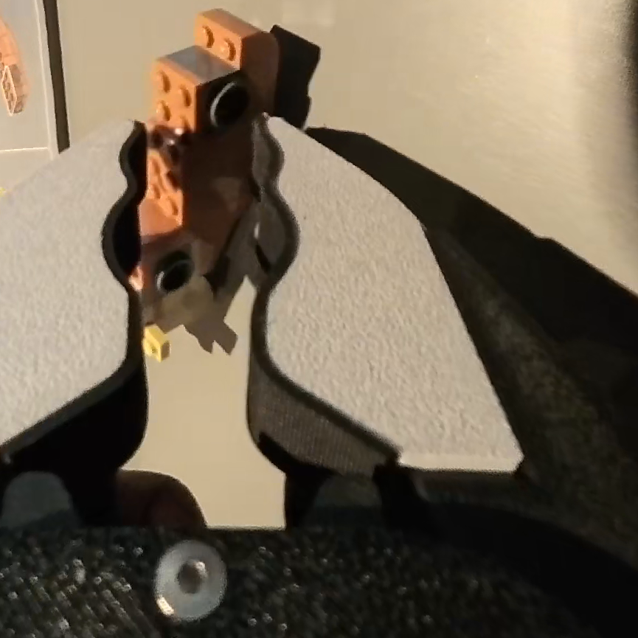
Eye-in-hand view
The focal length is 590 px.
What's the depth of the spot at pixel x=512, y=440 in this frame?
7.4cm.
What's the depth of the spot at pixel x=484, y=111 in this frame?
12.1cm.
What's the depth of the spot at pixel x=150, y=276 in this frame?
15.3cm.
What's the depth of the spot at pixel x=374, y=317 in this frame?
8.3cm.
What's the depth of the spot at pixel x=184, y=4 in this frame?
15.9cm.
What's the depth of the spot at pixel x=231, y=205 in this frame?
15.6cm.
